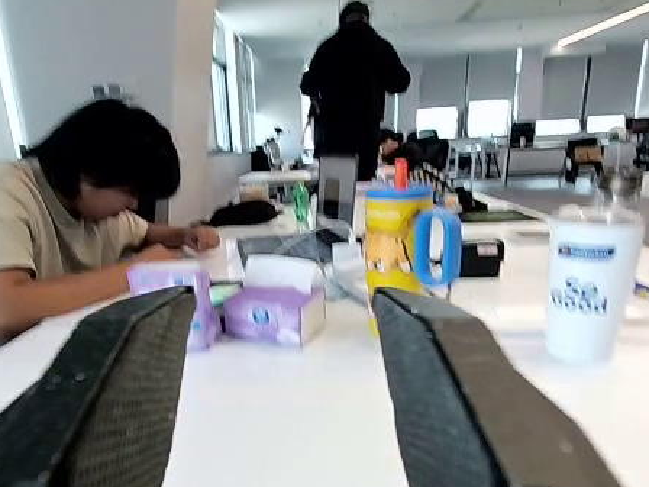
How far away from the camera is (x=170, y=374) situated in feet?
0.264

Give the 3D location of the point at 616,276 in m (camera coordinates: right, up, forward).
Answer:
(0.301, -0.035, 0.490)

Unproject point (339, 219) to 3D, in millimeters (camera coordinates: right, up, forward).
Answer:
(36, 58, 1103)

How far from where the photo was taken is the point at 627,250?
0.485 meters

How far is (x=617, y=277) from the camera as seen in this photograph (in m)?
0.491

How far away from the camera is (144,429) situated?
67 millimetres

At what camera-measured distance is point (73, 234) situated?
894mm

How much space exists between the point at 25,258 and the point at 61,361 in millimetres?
806

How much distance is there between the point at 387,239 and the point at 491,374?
499 millimetres

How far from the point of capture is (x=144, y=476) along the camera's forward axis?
0.066 meters

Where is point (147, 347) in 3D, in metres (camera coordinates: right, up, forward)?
(-0.030, -0.017, 0.070)

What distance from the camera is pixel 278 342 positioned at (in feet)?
1.900

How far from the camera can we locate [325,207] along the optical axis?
116.5cm

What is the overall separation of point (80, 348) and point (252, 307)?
0.526m

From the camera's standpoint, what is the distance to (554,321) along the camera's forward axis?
1.757ft
